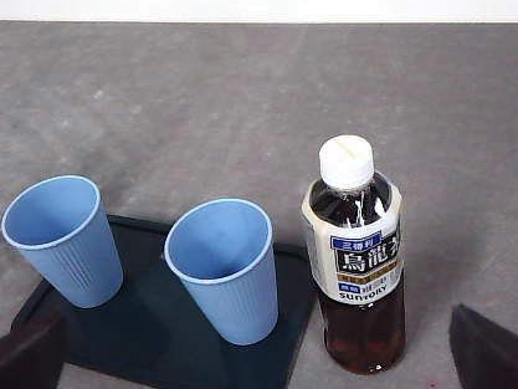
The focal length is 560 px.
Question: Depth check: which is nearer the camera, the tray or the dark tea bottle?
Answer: The dark tea bottle is nearer.

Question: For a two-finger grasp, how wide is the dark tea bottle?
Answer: Roughly 6 cm.

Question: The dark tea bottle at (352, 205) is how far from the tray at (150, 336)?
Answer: I'd say 26 cm.

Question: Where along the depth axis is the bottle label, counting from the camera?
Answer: Around 34 cm.

